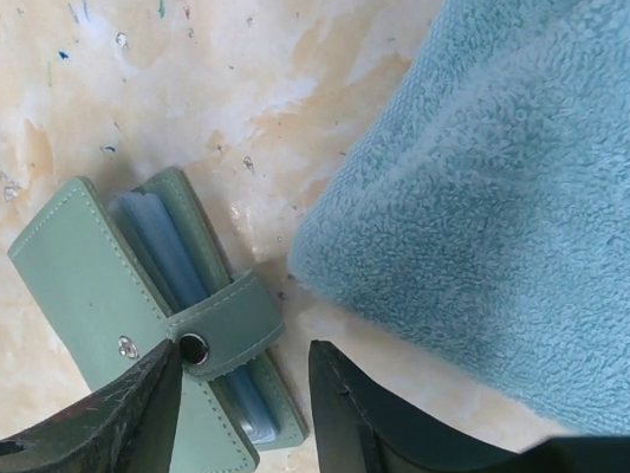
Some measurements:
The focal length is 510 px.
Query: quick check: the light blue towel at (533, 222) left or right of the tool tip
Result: Right
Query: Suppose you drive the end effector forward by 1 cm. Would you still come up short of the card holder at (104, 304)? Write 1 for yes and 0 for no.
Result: 1
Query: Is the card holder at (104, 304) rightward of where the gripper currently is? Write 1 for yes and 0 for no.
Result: 0
